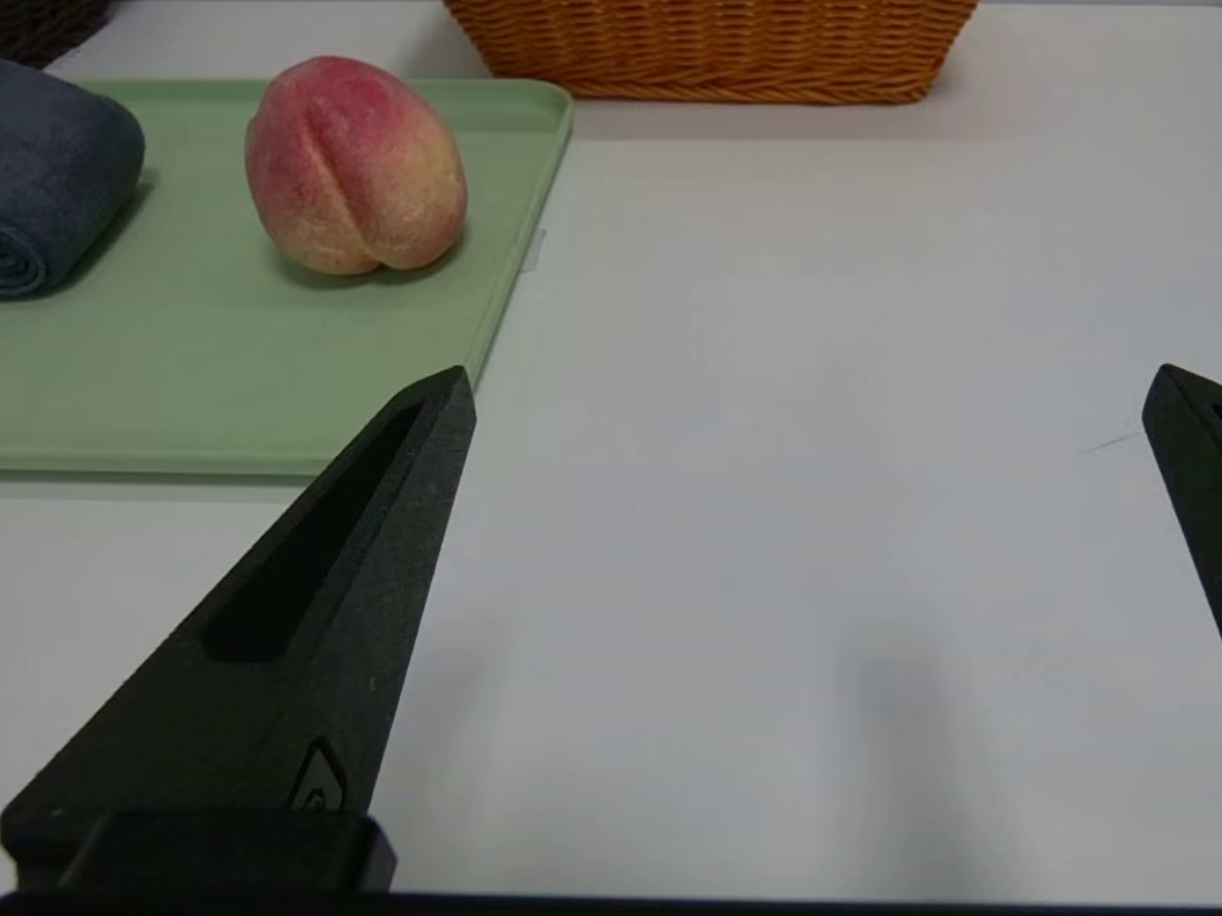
Q: Is the peach more than 0.05 m wide, edge to edge? Yes or no?
A: Yes.
Q: If I'm looking through this camera, how far away is the peach, in m? No need to be exact. Leave out the unit.
A: 0.29
